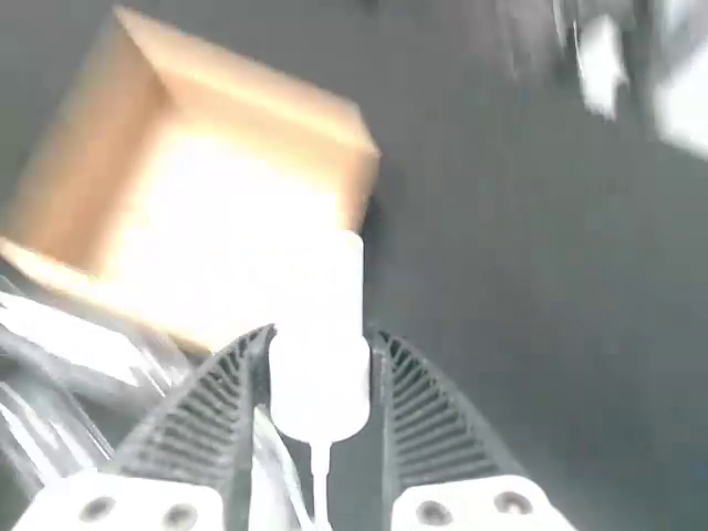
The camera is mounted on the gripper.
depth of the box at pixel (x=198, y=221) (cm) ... 32.6
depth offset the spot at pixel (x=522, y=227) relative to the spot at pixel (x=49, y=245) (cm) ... 7.9
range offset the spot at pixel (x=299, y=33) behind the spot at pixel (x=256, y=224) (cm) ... 5.8
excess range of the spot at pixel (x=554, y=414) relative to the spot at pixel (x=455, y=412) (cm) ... 21.3
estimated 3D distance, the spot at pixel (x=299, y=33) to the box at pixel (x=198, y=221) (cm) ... 17.3
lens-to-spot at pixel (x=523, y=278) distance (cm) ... 33.9
